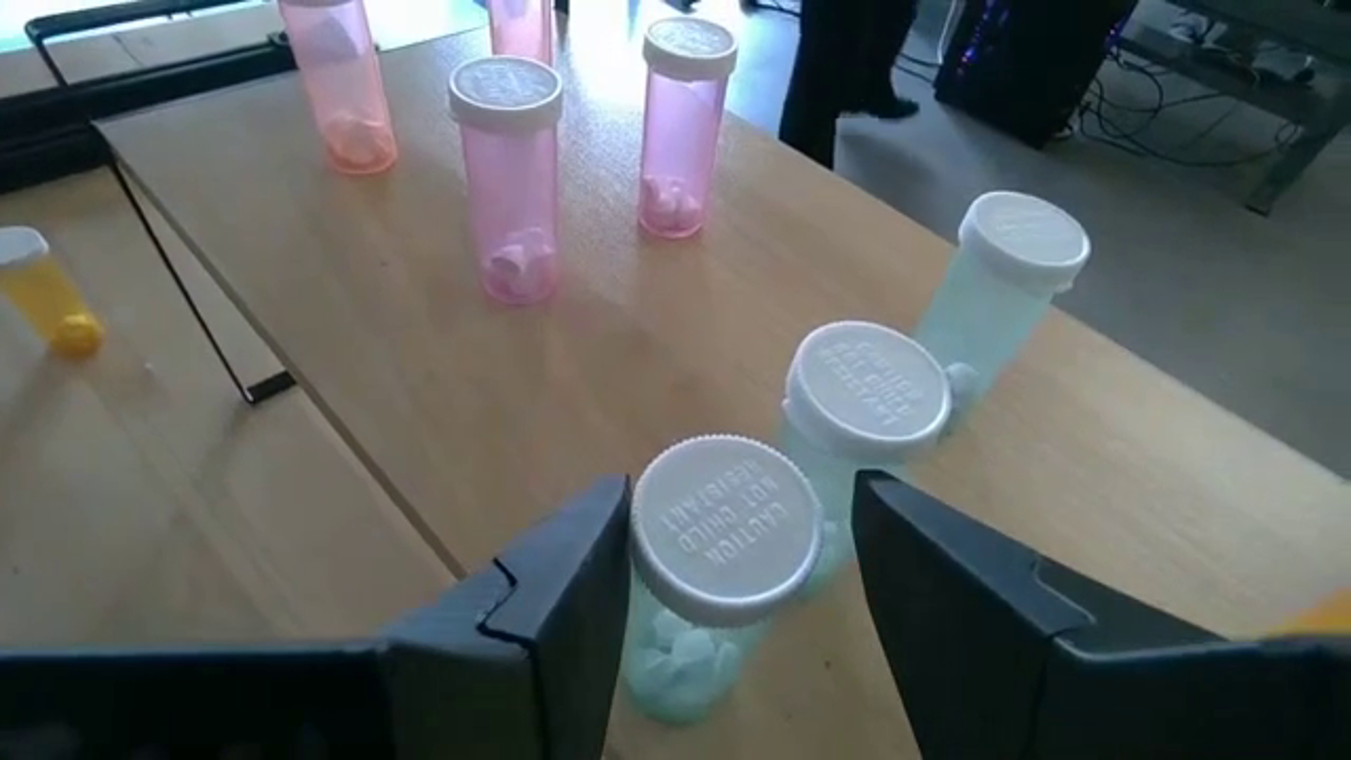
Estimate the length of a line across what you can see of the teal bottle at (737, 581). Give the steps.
Actual size ≈ 2.2 cm
Opposite edges: (633, 575), (804, 586)
Size in the image = √((804 - 633)² + (586 - 575)²) = 171 px
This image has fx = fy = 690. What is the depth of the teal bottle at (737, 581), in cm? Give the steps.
Distance = focal length × actual size / size in the image = 690 × 2.2 / 171 = 8.9 cm
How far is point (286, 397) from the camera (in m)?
0.344
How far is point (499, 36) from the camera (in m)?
0.256
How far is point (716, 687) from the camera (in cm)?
12.9
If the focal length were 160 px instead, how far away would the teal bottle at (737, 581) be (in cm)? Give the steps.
Distance = focal length × actual size / size in the image = 160 × 2.2 / 171 = 2.1 cm
